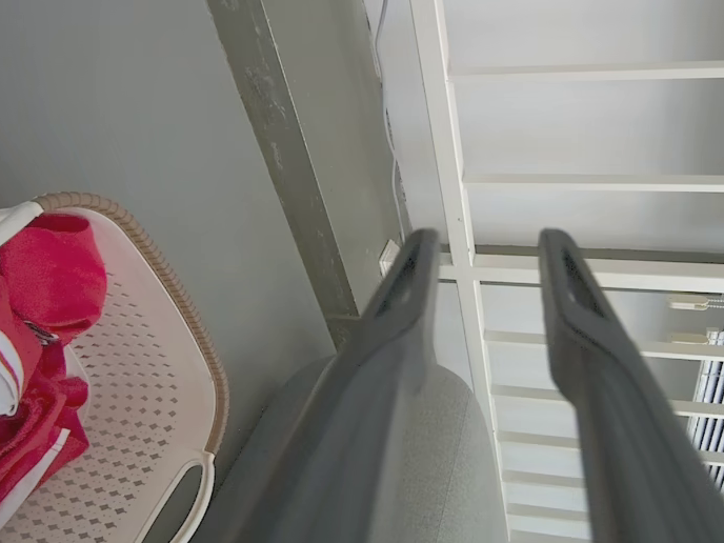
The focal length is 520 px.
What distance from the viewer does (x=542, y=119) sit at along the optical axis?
38.06 inches

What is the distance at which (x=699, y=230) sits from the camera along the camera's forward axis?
0.954m

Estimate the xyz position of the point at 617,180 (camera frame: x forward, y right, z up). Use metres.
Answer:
(0.772, 0.413, 0.146)

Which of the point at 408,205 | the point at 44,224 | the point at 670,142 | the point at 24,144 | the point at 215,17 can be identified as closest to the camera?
the point at 44,224

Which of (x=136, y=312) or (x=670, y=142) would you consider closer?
(x=136, y=312)

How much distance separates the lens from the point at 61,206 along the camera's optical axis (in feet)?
1.236

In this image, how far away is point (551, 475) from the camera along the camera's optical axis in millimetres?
1406

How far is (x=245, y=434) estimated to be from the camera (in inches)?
31.70

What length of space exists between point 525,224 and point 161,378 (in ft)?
2.622

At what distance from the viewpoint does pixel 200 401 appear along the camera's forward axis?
1.719 feet

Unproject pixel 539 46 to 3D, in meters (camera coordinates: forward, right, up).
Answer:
(0.886, 0.325, 0.420)

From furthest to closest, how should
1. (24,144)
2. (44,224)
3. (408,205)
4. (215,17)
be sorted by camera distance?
(408,205) > (215,17) > (24,144) > (44,224)

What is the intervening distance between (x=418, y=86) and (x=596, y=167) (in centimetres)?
40.4

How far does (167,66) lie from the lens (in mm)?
625

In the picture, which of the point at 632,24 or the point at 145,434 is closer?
the point at 145,434

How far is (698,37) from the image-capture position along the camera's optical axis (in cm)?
76.7

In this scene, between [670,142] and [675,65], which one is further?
[670,142]

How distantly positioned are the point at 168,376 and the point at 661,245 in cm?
95.0

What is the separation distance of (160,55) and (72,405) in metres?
0.375

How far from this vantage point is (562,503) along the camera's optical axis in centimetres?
145.3

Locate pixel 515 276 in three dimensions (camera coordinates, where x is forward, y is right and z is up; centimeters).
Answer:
(96.8, 29.3, -1.1)

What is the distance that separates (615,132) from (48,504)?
0.982 m

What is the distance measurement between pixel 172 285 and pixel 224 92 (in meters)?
0.363
